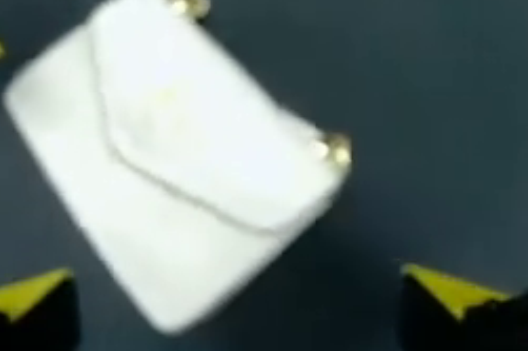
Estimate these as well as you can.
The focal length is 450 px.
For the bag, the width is 139 millimeters.
